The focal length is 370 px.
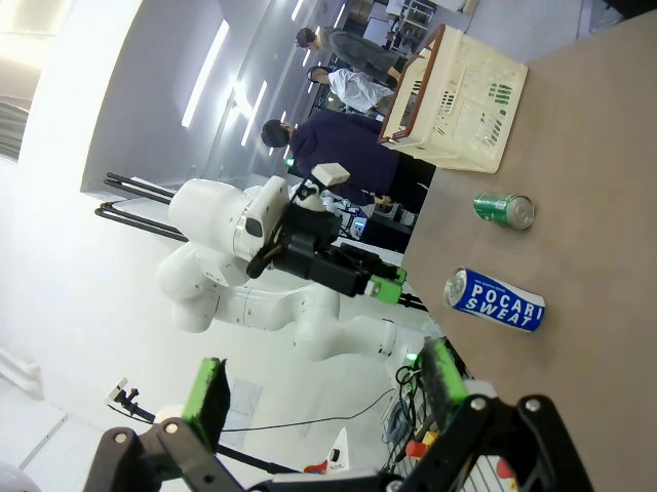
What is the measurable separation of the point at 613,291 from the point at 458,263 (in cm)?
42.4

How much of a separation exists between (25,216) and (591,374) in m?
2.641

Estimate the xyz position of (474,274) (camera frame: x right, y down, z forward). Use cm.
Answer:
(17.5, 2.5, 41.9)

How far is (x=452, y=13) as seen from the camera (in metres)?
4.830

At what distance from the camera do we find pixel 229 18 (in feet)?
9.019

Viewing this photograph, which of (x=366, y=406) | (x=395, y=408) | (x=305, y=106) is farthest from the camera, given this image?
(x=305, y=106)

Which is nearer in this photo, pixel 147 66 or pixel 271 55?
pixel 147 66

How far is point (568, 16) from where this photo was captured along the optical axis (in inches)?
68.60

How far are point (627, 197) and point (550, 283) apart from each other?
15.8 centimetres

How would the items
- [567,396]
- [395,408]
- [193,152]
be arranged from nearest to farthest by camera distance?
[567,396]
[395,408]
[193,152]

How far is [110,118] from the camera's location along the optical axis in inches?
71.12

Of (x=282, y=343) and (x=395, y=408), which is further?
(x=282, y=343)

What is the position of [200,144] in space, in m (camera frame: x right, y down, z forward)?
(-1.255, -1.072, 3.377)

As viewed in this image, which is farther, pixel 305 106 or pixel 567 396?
pixel 305 106

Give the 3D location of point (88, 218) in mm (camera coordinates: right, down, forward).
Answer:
(-1355, -194, 1781)

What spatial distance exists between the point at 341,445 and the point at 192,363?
121.5 centimetres

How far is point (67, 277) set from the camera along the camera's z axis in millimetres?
1849

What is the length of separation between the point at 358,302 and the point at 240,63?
306.7 centimetres

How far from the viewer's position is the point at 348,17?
5824mm

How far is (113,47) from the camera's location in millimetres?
1577

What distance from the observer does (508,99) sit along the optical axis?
639 mm

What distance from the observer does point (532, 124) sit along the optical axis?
574 mm

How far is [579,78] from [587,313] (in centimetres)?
37.5
